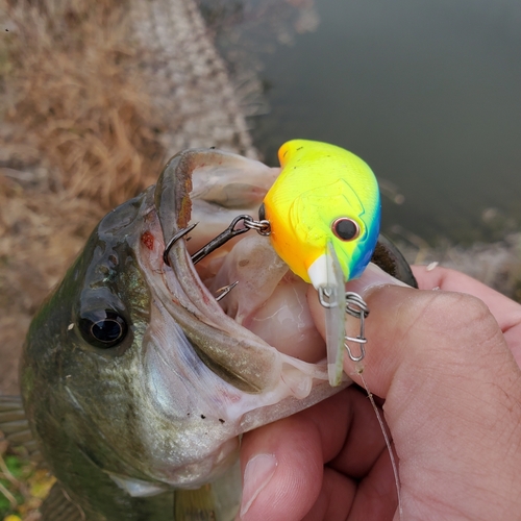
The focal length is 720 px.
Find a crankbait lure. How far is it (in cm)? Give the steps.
Location: (326, 229)
Edges: (312, 142), (339, 381)
Apparent size = sqrt((339 - 312)^2 + (381 - 142)^2) = 241 px
Actual size ≈ 6.4 cm
Depth = focal length * actual size / apparent size = 720 * 6.4 / 241 = 19.1 cm
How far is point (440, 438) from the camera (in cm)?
19.2
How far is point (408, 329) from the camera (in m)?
0.20
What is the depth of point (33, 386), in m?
0.26
